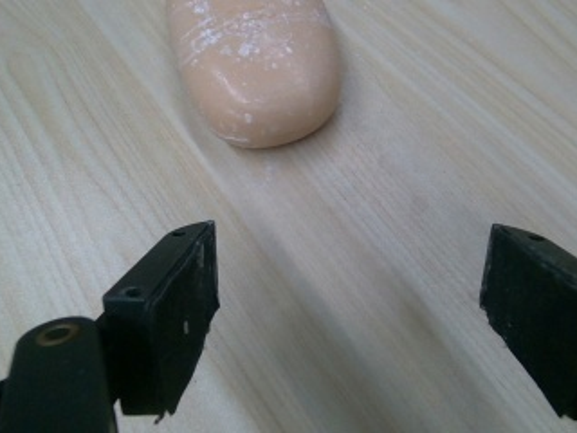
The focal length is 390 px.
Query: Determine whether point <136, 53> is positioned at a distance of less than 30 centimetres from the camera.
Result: yes
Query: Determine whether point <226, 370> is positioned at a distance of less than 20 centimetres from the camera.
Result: yes
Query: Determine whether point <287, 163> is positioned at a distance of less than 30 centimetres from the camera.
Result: yes
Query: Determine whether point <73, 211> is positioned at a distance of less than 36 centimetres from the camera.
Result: yes
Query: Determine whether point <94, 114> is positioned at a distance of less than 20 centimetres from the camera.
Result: yes
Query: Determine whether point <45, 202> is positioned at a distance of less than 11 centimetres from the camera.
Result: no
